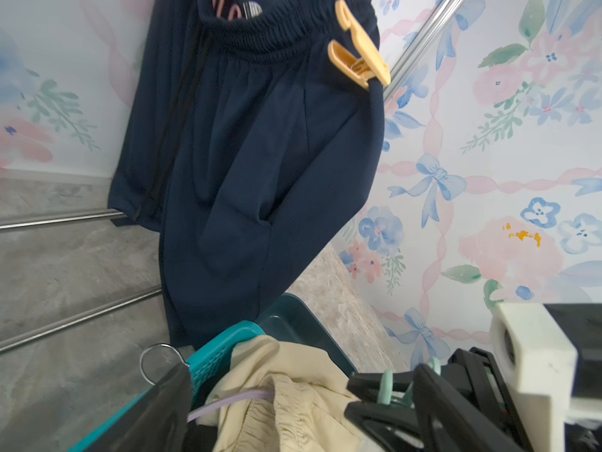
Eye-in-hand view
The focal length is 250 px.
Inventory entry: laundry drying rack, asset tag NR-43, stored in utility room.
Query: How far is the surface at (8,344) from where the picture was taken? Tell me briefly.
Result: 0.30 m or so.
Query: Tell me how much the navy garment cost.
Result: Can't tell from the photo.
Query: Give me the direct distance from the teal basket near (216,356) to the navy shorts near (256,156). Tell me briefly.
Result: Close to 0.26 m.
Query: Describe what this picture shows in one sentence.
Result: A pair of navy shorts hangs from a metal rod with a yellow clip, above a basket holding cream-coloured fabric, with floral-patterned walls behind and a robotic gripper at the edge.
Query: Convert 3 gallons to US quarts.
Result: 3 US gallons is equal to 12 US quarts.
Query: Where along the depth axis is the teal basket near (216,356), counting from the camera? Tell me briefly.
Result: Estimated at 0.35 m.
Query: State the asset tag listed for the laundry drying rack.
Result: The asset tag is NR-43.
